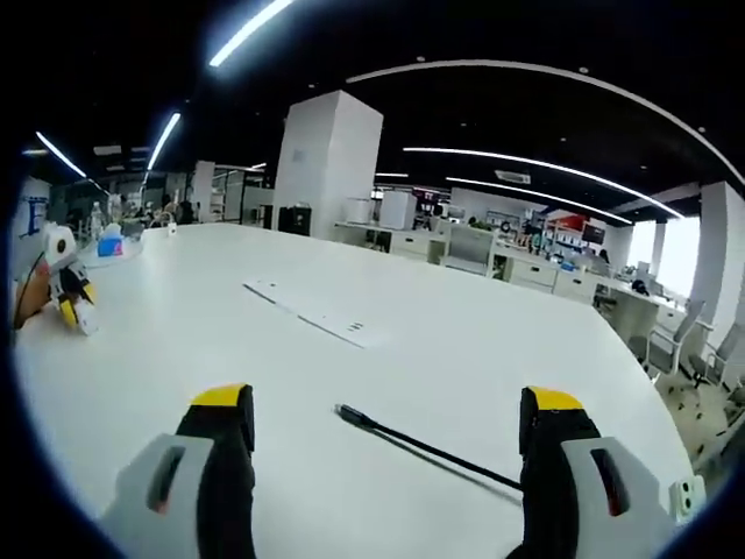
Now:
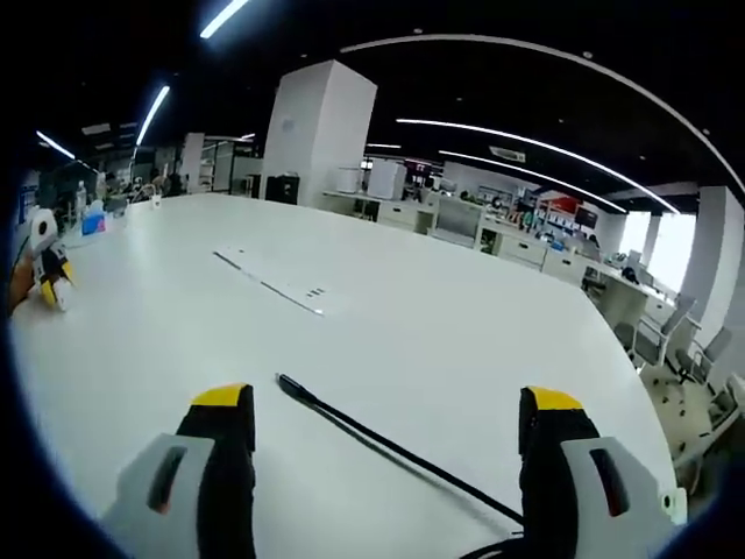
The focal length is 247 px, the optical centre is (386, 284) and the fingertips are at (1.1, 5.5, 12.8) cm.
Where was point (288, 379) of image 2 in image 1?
[349, 408]
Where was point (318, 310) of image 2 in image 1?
[359, 343]
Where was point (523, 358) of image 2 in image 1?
[542, 374]
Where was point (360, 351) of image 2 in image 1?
[405, 379]
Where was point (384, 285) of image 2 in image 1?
[415, 318]
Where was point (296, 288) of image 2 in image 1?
[335, 322]
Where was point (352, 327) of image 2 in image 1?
[393, 358]
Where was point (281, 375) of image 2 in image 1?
[342, 406]
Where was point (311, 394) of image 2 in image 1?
[372, 420]
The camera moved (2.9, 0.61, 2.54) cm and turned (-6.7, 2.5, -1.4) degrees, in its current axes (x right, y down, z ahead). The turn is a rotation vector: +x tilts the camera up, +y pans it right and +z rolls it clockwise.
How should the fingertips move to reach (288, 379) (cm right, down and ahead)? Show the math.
Same point in image 1: (349, 408)
Lens distortion: too large to triangulate
Depth ~ 15.2 cm
Right of the camera ~ -6.8 cm
Down from the camera ~ 6.6 cm
Offset = (right, down, depth) - fingertips = (-6.8, 6.6, 15.2) - (1.1, 5.5, 12.8) = (-7.9, 1.1, 2.4) cm
Is that point where the fingertips would close? no
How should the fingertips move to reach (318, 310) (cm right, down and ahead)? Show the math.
Same point in image 1: (359, 343)
Lens distortion: small
Without the rotation = (359, 343) rotated by (6.7, -2.5, 1.4) degrees = (348, 313)
Parallax in x = 348 - 318 = 30 px
Pixels from centre = 348 - 386 = -38 px
Depth = (focal length * move right - pixels from centre * move ahead) / parallax = (247 * 2.9 - (-38) * 2.54) / 30 = (716.3 - (-96.52)) / 30 = 812.82 / 30 = 27.1 cm
Right of the camera ~ -7.7 cm
Down from the camera ~ 3.0 cm
Offset = (right, down, depth) - fingertips = (-7.7, 3.0, 27.1) - (1.1, 5.5, 12.8) = (-8.8, -2.5, 14.3) cm
Is that point where the fingertips would close? no
